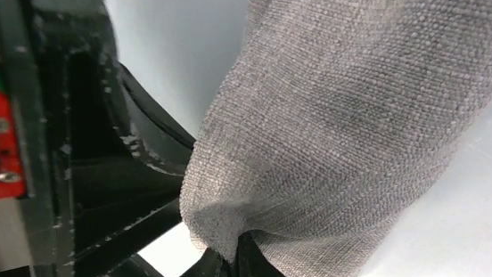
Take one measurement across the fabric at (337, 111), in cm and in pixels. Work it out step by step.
Actual size: about 7.3 cm
Edges: (230, 72), (452, 153)
Apparent size = sqrt((452 - 230)^2 + (153 - 72)^2) = 236 px
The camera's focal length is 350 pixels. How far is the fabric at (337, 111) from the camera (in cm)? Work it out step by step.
Distance from the camera = focal length * actual size / apparent size = 350 * 7.3 / 236 = 10.8 cm
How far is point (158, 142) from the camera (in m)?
0.106
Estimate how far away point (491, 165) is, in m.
0.125
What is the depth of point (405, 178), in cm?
10.8
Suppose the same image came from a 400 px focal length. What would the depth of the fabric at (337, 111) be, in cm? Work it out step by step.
Distance from the camera = focal length * actual size / apparent size = 400 * 7.3 / 236 = 12.4 cm
